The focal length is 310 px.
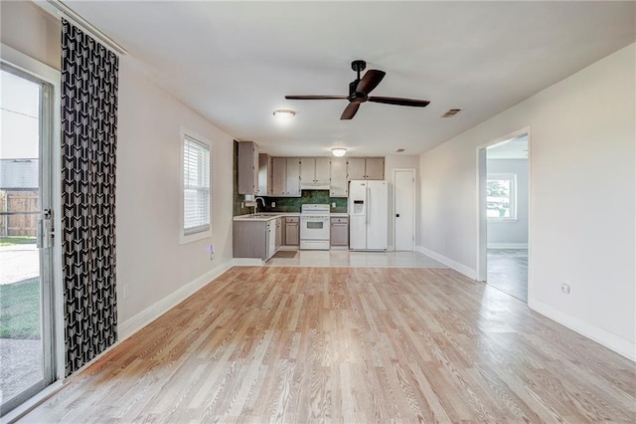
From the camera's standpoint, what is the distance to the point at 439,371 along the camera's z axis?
7.27 feet

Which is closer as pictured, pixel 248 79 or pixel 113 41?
pixel 113 41

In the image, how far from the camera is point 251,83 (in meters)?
3.17

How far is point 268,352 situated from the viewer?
98.0 inches

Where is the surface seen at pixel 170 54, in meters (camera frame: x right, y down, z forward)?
(-1.23, -1.31, 2.58)

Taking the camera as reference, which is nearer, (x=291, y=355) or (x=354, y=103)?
(x=291, y=355)

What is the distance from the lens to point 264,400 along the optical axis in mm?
1883

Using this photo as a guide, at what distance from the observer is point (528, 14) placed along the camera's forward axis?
2.02 meters

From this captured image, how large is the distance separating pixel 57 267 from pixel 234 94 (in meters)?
2.37

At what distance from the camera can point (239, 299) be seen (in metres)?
3.89

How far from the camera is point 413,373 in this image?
2.19 metres

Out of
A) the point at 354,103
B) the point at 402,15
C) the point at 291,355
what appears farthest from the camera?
the point at 354,103

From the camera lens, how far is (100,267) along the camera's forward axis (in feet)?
7.77

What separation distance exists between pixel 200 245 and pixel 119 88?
7.83ft

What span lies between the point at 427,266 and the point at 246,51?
4.94m

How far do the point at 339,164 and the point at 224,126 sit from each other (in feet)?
12.3

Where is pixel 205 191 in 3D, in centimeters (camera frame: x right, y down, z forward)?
(-174, -31, 478)

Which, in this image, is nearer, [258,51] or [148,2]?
[148,2]

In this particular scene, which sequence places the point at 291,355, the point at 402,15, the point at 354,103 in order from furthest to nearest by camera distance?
the point at 354,103, the point at 291,355, the point at 402,15

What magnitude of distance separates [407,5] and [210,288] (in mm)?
3994

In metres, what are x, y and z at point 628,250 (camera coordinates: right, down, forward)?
(2.49, 0.31, 2.48)

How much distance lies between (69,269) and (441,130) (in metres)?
5.22

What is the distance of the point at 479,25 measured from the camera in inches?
84.4
